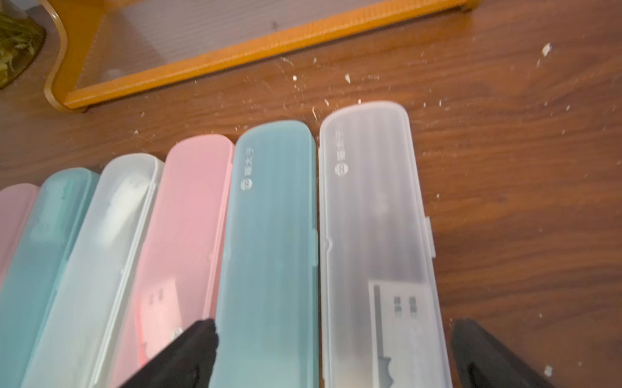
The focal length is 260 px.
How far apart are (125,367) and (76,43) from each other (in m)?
0.407

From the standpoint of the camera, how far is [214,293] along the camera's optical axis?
0.674 feet

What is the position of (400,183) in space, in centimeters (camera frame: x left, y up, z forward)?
(-6.8, 0.8, 18.9)

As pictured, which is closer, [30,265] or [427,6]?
[427,6]

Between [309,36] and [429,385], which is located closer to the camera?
[429,385]

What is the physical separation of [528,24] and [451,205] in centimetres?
18.0

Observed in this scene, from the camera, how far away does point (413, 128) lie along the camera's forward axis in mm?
222

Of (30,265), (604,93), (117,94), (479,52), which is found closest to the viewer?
(604,93)

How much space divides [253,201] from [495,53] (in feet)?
0.817

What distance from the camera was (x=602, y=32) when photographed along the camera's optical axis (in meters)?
0.200

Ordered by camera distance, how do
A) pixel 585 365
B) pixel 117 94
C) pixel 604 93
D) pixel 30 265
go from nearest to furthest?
pixel 585 365
pixel 604 93
pixel 30 265
pixel 117 94

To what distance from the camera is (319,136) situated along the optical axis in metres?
0.230

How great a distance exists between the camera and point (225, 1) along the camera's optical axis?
1.220 feet

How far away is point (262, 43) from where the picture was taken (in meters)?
0.272

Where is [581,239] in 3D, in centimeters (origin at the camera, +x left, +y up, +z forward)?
(-17.7, -2.8, 15.9)

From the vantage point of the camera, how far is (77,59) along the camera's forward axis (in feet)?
1.199

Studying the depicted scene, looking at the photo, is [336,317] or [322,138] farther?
[322,138]

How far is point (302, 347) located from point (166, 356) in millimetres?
110

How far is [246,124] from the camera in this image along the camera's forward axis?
0.921ft

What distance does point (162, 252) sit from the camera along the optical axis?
0.749 ft

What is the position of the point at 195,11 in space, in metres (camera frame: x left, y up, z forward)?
(0.174, 0.257, 0.388)

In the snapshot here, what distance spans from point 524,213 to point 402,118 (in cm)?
10.9

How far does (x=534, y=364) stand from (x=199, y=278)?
9.18 inches
